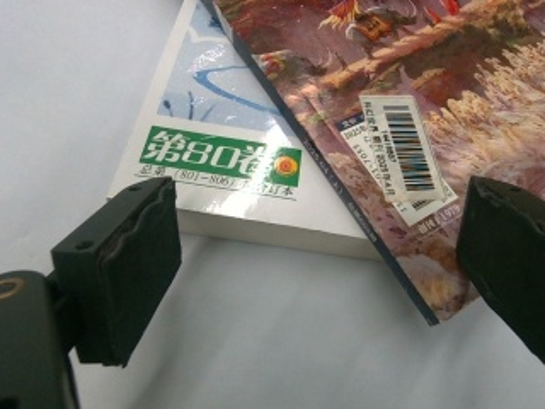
Let me know the depth of the magazine seen at 465,111. Use cm. 12.1 cm
Give me the range from the camera to the white book seen at 227,157. Use cm. 11.3 cm
What is the depth value of pixel 213,358 (cm)? 10.4 cm
Which is closer to the camera if you compare pixel 164,264 and pixel 212,34? Pixel 164,264
